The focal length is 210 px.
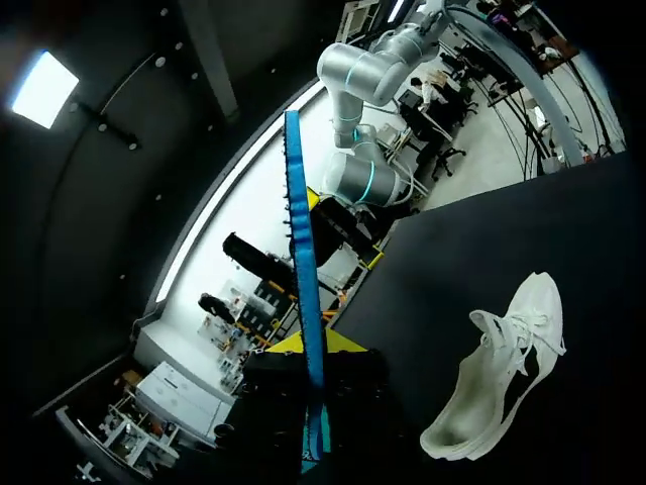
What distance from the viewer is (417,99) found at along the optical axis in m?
3.228

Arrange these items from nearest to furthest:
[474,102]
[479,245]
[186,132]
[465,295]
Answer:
1. [465,295]
2. [479,245]
3. [186,132]
4. [474,102]

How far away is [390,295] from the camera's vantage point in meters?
0.671

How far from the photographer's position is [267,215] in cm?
322.3

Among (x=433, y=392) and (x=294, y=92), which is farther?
(x=294, y=92)

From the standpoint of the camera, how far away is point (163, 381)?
6.319ft

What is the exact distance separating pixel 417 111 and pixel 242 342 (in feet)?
14.918

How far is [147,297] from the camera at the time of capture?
2.564 metres

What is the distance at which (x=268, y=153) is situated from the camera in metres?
3.266

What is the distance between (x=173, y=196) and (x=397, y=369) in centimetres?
345.3

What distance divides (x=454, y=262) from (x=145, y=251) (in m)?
3.760

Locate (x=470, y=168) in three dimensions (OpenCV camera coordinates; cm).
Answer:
(179.6, -95.5, 196.3)

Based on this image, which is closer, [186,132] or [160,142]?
[160,142]

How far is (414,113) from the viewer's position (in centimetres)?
250.2

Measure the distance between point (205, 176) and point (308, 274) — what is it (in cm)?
331.1

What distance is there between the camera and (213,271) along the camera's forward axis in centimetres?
311.8

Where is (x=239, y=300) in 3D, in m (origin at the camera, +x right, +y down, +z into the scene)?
(-1.279, 0.828, 3.122)
